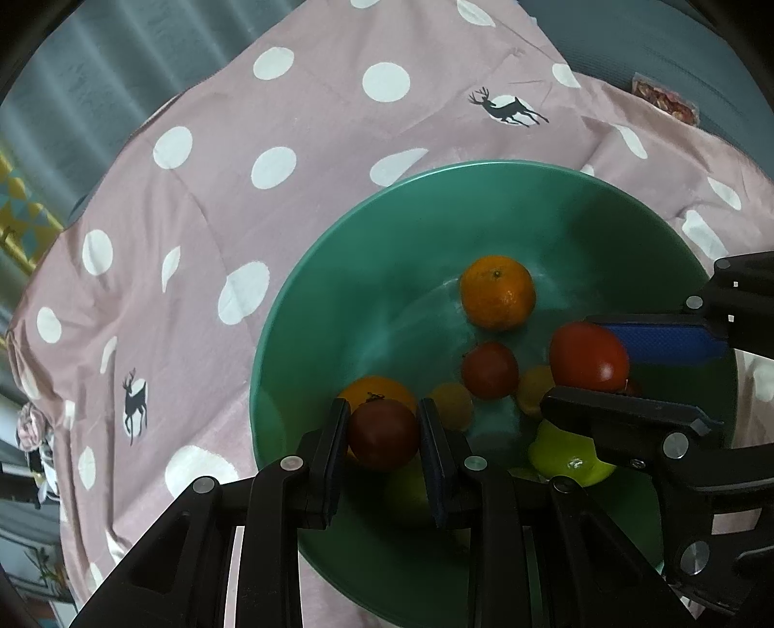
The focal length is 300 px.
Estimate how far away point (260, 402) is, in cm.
11.3
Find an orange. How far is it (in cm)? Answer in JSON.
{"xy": [378, 389], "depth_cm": 13.9}
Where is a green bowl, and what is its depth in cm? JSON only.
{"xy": [338, 309], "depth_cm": 15.9}
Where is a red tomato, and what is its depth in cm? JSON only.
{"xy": [587, 357], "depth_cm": 7.8}
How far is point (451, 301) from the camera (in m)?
0.183
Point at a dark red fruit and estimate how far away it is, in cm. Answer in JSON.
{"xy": [384, 435], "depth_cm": 10.2}
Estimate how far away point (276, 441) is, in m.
0.111
